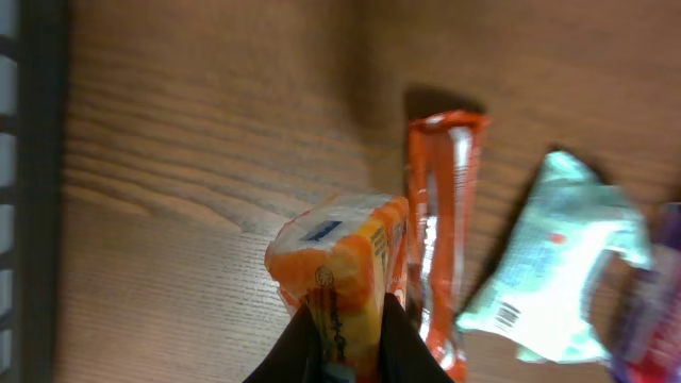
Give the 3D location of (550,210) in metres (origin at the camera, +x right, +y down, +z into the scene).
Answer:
(0.116, 0.010, 0.193)

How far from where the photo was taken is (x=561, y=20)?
20.1cm

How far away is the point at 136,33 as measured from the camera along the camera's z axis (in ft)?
0.678

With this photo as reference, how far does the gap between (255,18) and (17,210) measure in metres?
0.178

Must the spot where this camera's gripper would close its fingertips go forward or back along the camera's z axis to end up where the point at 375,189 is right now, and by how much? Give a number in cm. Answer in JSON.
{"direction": "forward", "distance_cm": 12.6}

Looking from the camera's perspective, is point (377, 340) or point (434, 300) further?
point (434, 300)

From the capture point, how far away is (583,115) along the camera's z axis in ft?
0.689

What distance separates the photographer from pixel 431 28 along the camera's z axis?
203mm

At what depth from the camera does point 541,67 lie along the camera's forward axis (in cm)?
20.6

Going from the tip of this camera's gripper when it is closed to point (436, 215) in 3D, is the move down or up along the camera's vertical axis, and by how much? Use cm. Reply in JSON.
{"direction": "up", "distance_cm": 2.1}

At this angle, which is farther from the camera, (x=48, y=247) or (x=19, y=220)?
(x=48, y=247)

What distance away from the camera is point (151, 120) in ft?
0.708

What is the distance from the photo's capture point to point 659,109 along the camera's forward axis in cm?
20.8

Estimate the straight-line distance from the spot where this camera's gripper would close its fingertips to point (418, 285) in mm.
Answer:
120

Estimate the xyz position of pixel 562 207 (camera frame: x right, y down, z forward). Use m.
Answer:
(0.121, 0.009, 0.190)

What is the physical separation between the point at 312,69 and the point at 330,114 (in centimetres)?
2.9

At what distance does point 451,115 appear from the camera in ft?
0.650

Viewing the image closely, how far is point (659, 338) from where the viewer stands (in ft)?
0.645

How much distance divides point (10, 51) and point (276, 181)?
0.152m

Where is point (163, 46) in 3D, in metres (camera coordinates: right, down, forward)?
(-0.109, -0.088, 0.208)

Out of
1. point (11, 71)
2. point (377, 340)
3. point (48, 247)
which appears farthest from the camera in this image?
point (48, 247)

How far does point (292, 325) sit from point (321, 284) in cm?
1.4

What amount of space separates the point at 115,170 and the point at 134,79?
0.196 feet

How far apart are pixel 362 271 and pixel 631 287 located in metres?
0.249

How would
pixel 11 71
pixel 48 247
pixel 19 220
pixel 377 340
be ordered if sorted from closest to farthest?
pixel 377 340 → pixel 11 71 → pixel 19 220 → pixel 48 247

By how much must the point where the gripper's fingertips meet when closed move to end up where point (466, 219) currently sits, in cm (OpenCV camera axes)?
(7.4, -1.7, 11.1)

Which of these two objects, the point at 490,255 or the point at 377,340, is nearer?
the point at 377,340
